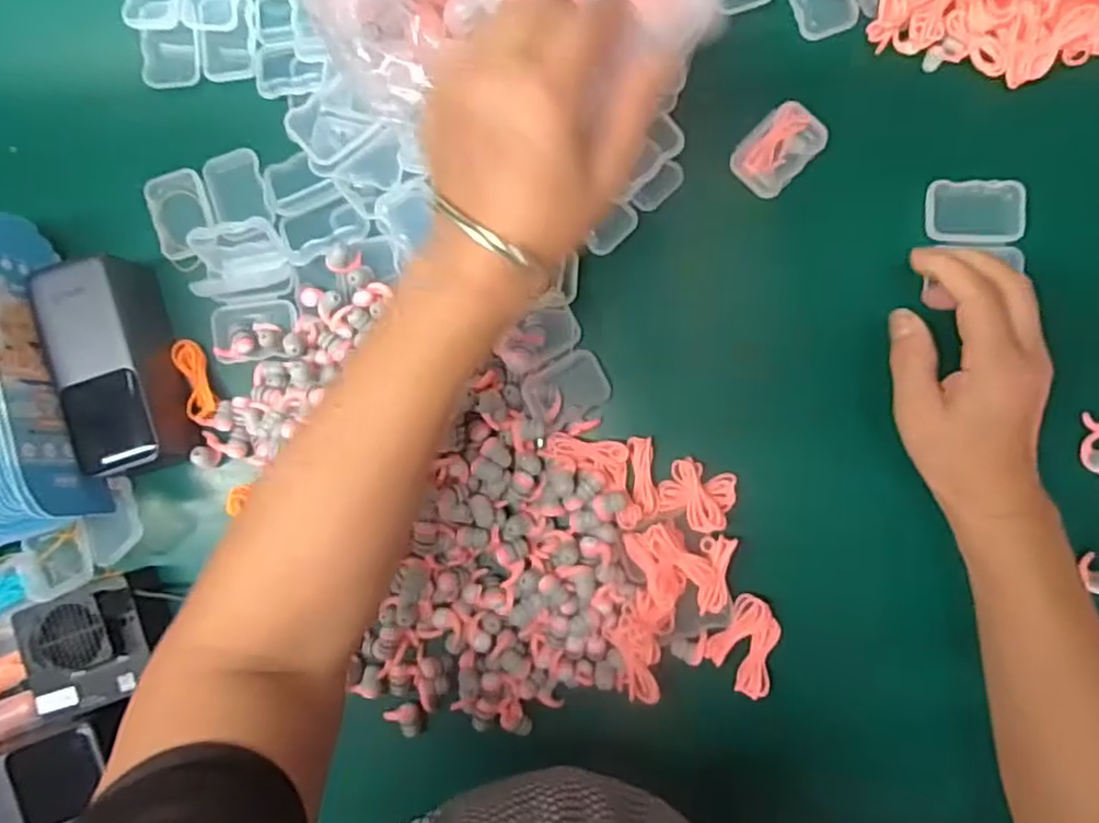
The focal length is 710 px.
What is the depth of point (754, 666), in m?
0.426
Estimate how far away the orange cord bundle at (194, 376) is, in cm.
46.0
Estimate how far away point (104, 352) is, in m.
0.419
